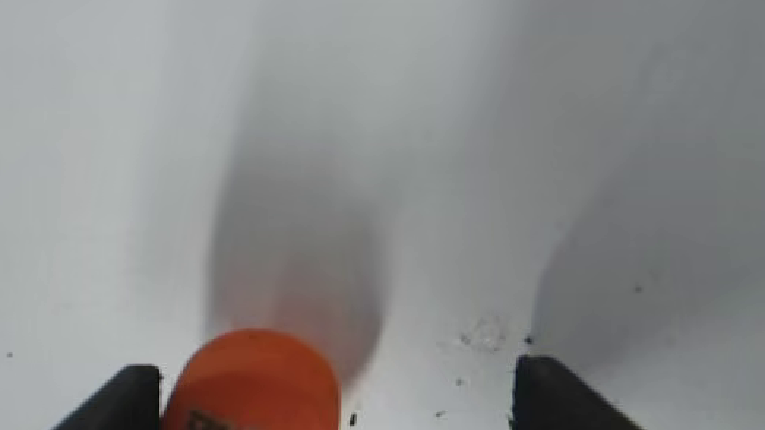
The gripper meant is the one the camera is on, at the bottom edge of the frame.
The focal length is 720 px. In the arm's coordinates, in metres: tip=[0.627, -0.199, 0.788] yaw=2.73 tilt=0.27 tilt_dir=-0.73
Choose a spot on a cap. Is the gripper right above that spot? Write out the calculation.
Cap: pixel (252, 414)
Where the gripper would land: (338, 418)
Error right in the image ~ -0.008 m
Error up in the image ~ 0.011 m
Image right, in the arm's axes = (cos(yaw), sin(yaw)) = (cos(2.73), sin(2.73)) = (-0.916, 0.400)
Image up, in the arm's axes = (-sin(yaw), cos(yaw)) = (-0.400, -0.916)
Move = error right * image right + error up * image up = -0.008 * (-0.916, 0.400) + 0.011 * (-0.400, -0.916) = (0.003, -0.013) m
Target = tip + move = (0.627, -0.199) + (0.003, -0.013) = (0.630, -0.212) m
Distance to move = sqrt(0.003**2 + (-0.013)**2) = 0.013 m
Lined up (within 0.02 m)? 0.013 < 0.02, so yes
